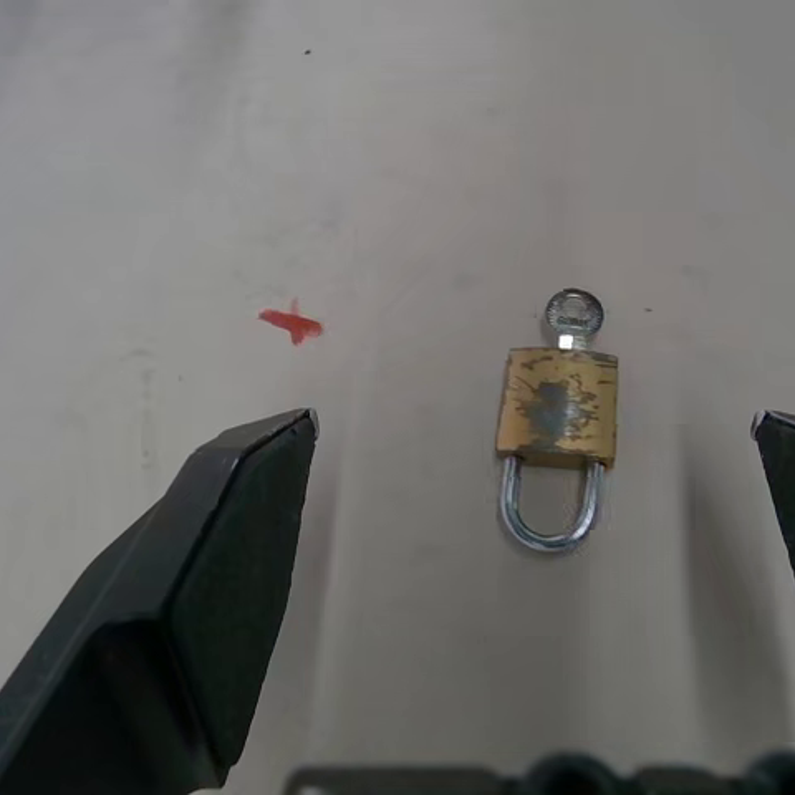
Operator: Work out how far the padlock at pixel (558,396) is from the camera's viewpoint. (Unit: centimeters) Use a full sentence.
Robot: From the viewpoint of this photo, the padlock at pixel (558,396) is 12.3 cm away.
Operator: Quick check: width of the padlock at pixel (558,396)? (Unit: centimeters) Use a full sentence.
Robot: For the padlock at pixel (558,396), the width is 2.2 cm.
